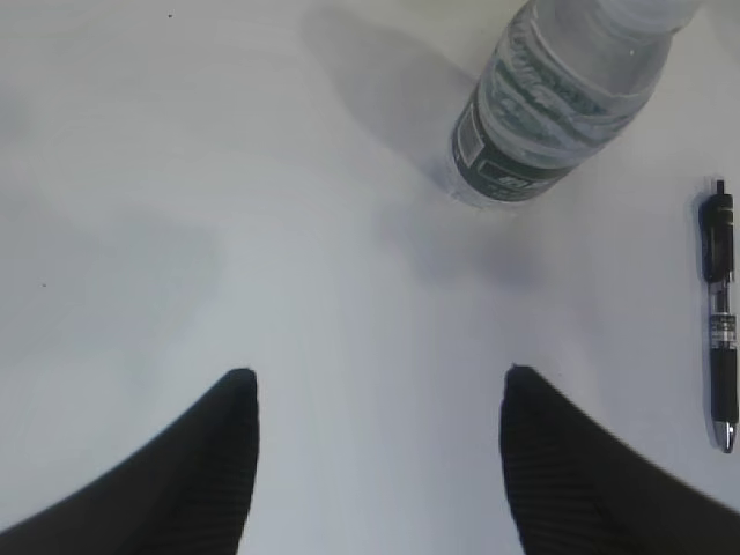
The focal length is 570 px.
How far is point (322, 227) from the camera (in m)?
0.29
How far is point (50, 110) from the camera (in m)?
0.29
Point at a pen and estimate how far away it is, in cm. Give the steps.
Location: (715, 213)
Edges: (715, 193), (725, 452)
Span in the image = √((725 - 715)² + (452 - 193)²) = 259 px
True span ≈ 13.3 cm
Distance = focal length · true span / span in the image = 570 · 13.3 / 259 = 29.3 cm
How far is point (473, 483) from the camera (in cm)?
27.9
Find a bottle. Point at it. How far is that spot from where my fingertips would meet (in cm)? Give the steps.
Where the fingertips would meet: pixel (380, 408), depth ≈ 12.0 cm
Bottle: pixel (574, 68), depth ≈ 18.0 cm
Ahead = object depth - fingertip depth = 18.0 - 12.0 = 6.0 cm
Right of the fingertips ≈ 6.2 cm
Down from the fingertips ≈ -9.1 cm
Distance = √(ahead² + right² + down²) = √(6.0² + 6.2² + (-9.1)²) = 12.5 cm
